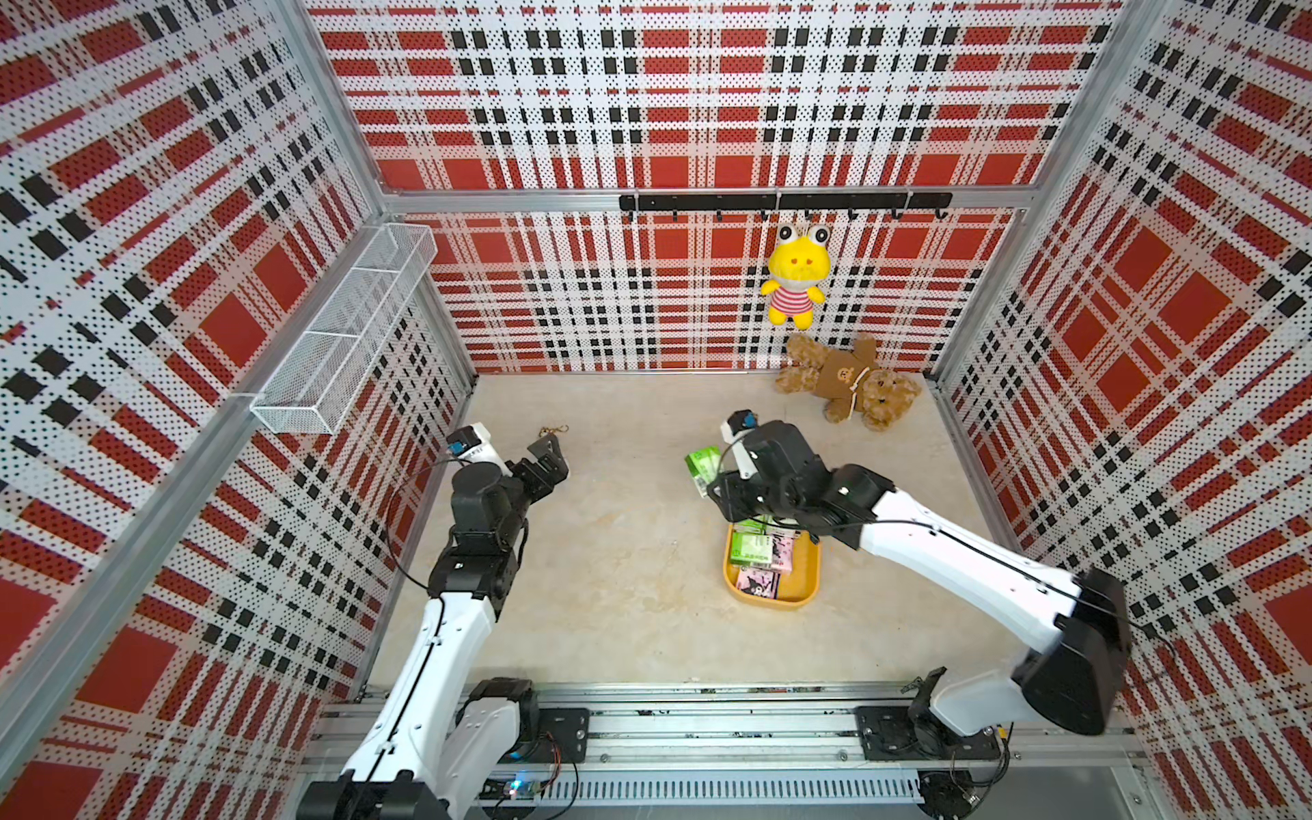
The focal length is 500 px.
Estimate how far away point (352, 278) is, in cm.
79.1
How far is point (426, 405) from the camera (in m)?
1.10
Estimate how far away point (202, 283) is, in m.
0.59
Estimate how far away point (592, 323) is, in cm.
118.6
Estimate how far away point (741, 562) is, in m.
0.89
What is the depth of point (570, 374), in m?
1.29
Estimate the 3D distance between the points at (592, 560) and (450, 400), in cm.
58.1
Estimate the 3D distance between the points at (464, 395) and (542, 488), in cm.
68.2
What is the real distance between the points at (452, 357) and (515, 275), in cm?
27.7
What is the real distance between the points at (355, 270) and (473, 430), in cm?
36.9
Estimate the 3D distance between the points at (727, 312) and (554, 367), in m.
0.46
